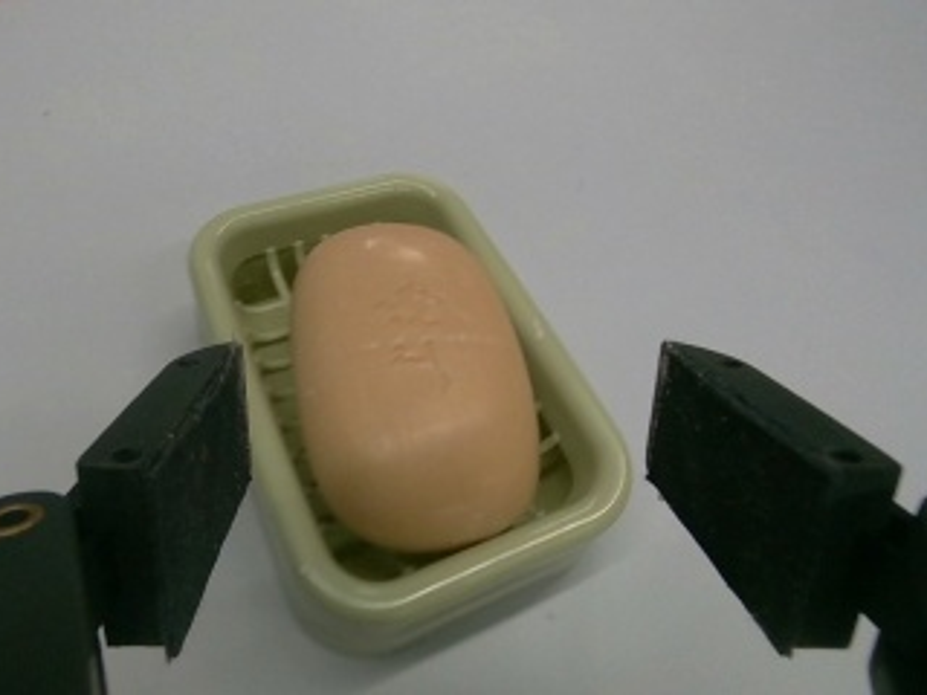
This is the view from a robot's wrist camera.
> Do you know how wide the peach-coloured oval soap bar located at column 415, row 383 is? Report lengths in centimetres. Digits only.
5.5
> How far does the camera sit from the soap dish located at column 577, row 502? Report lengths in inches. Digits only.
5.6
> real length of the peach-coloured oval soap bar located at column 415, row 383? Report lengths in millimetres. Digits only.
85
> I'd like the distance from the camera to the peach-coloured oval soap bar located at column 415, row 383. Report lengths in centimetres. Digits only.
14.2
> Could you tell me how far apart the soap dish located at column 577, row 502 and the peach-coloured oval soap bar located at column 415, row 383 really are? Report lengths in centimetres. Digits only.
4.6
